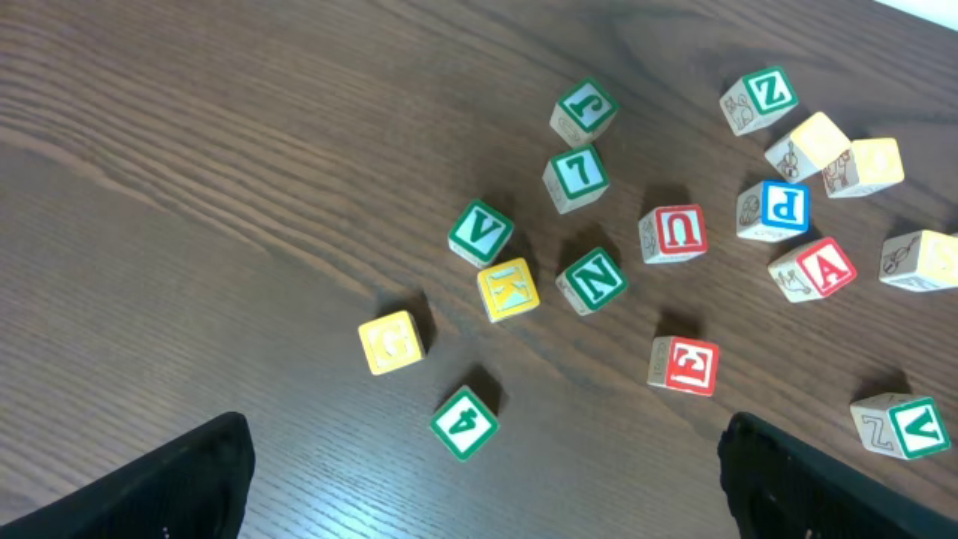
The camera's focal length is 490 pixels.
For the plain-looking yellow block @ x=386, y=334, the width is 0.032 metres.
The red-lettered cube @ x=683, y=366 and the plain-looking yellow block @ x=386, y=334 sit about 0.173 metres from each other.
